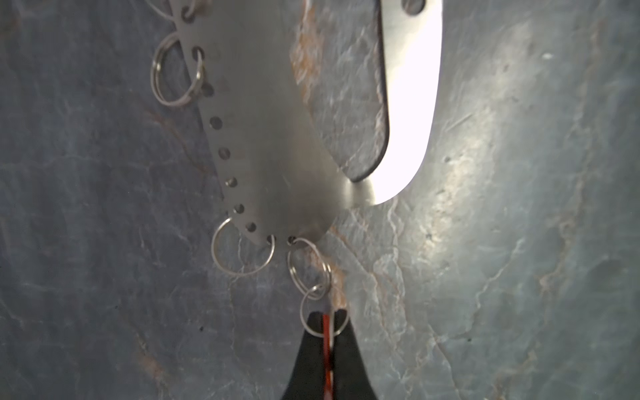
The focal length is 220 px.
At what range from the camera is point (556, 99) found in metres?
0.077

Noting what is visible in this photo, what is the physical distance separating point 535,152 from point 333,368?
99 mm

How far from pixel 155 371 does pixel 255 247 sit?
97 millimetres

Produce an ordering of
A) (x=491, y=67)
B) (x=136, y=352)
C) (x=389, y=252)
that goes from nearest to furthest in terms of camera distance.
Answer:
(x=491, y=67) → (x=389, y=252) → (x=136, y=352)

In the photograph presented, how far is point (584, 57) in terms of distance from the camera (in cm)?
7.4

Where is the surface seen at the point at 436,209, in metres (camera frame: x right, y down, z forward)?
(0.045, 0.005, 0.090)

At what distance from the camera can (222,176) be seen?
0.091 metres

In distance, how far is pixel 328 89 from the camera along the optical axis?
0.080 m

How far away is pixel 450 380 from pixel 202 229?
14.1 cm

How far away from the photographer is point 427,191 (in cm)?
8.9

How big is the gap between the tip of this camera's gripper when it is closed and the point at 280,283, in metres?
0.026

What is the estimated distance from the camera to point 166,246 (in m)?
0.102

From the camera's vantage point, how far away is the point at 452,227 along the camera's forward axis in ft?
0.303

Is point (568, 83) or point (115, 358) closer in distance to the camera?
point (568, 83)

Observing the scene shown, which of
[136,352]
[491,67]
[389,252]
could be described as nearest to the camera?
[491,67]

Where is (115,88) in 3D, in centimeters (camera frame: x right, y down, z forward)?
(-7.8, -3.8, 8.4)

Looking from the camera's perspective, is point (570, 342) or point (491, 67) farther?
point (570, 342)

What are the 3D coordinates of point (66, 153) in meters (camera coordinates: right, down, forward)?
(-0.106, -0.017, 0.092)

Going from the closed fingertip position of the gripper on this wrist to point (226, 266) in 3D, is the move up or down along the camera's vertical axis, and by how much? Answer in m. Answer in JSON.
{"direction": "up", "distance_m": 0.021}

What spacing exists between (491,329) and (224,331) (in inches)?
5.08

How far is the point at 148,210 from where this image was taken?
9.7 cm

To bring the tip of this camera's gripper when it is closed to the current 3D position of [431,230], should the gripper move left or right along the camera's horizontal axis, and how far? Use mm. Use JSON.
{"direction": "right", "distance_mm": 45}

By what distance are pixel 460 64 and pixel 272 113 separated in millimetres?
67

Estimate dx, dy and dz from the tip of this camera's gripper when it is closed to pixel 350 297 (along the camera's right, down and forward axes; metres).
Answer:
(0.013, -0.007, 0.010)

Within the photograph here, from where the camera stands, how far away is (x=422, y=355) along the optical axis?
0.111m

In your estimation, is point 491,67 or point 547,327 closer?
point 491,67

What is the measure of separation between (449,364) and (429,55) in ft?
0.429
